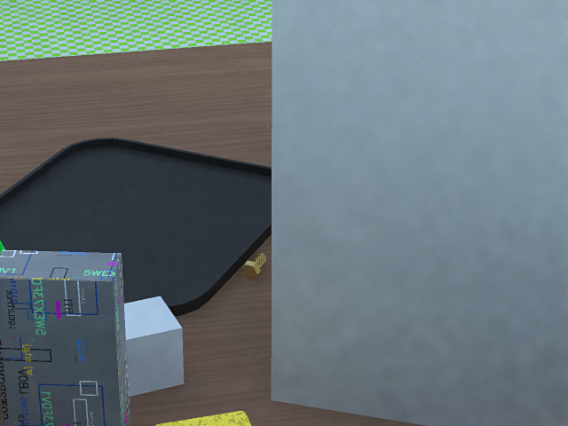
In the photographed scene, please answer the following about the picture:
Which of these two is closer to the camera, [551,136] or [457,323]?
[551,136]

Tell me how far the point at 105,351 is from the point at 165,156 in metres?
0.570

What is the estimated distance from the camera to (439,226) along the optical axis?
1059mm

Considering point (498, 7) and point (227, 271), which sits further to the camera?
point (227, 271)

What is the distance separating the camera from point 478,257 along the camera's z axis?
1062mm

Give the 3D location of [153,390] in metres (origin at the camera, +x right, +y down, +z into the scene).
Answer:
(-0.106, 0.144, 1.181)

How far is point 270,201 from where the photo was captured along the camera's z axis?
1479mm

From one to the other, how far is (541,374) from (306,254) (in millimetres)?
199

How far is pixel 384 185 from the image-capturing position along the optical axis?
3.466 ft

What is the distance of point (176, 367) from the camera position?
118.1 centimetres

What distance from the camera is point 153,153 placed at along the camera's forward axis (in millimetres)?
1579

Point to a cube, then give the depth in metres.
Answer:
[153, 346], 1.162 metres

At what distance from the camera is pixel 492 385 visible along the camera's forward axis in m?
1.108

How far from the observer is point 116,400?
3.429 feet

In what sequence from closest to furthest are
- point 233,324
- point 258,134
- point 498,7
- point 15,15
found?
point 498,7, point 233,324, point 258,134, point 15,15

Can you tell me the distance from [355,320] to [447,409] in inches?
4.02

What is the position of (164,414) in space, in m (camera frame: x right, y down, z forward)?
(-0.095, 0.161, 1.152)

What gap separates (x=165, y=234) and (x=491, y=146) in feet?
1.569
